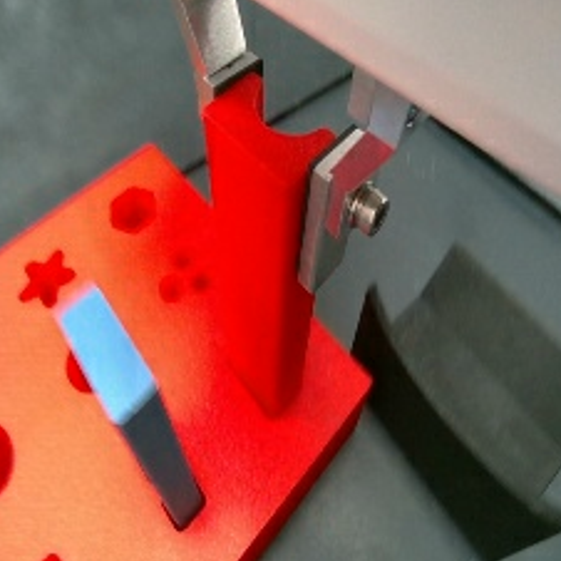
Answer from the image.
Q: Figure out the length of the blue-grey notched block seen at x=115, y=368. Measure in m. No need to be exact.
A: I'd guess 0.10 m.
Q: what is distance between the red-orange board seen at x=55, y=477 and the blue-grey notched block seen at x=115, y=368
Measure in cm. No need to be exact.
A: Around 12 cm.
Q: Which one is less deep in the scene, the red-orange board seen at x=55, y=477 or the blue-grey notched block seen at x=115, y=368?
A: the blue-grey notched block
